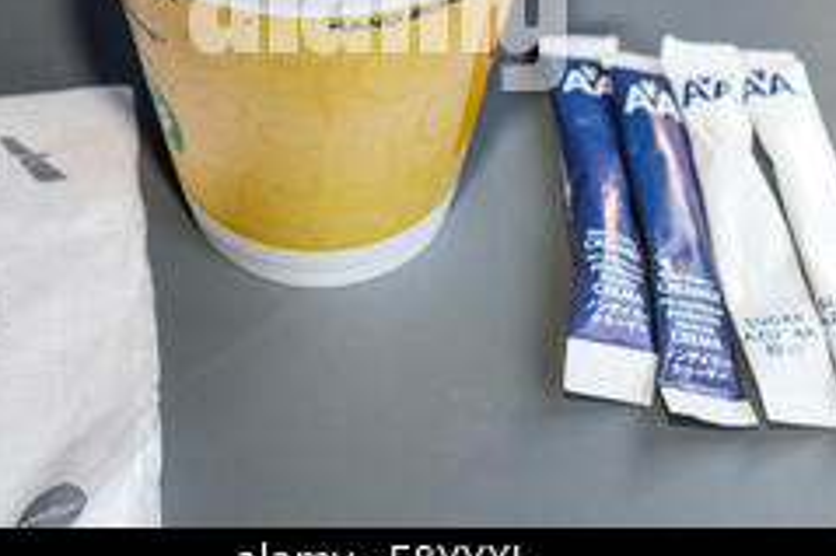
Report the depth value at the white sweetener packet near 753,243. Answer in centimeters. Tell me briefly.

Along the camera's viewing axis, the white sweetener packet near 753,243 is 32.5 cm out.

